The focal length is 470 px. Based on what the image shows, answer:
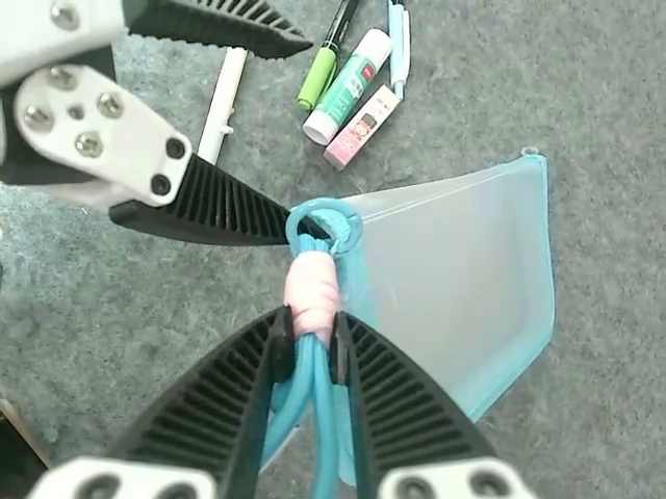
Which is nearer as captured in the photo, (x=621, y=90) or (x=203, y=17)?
(x=203, y=17)

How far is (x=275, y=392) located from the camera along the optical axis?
12.4 centimetres

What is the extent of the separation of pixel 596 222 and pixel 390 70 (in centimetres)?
18.7

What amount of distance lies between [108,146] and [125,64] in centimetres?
20.7

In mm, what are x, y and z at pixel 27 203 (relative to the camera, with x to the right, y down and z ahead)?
(-181, -27, 270)

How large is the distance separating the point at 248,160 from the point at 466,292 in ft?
0.523

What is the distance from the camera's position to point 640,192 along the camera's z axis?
35.7cm

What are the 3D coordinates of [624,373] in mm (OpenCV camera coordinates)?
(204, 89, 340)

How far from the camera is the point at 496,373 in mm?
314

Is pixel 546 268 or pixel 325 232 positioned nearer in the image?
pixel 325 232

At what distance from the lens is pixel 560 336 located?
33.2cm

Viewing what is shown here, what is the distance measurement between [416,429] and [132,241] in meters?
0.240

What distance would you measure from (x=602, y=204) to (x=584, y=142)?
47mm

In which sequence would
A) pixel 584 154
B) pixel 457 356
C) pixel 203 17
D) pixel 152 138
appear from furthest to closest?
pixel 584 154 > pixel 457 356 > pixel 203 17 > pixel 152 138

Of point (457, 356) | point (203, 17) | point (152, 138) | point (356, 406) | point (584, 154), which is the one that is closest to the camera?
point (356, 406)

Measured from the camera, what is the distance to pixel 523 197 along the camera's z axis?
0.330 meters

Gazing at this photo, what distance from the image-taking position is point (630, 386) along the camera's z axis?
34.0 cm

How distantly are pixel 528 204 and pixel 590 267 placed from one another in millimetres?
67

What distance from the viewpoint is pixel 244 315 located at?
11.40 inches

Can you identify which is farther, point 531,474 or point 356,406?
point 531,474

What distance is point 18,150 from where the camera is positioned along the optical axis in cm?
11.0

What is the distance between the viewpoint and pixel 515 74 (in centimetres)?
34.2

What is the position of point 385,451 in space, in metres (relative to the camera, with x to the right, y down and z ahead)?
(0.008, 0.036, 0.084)
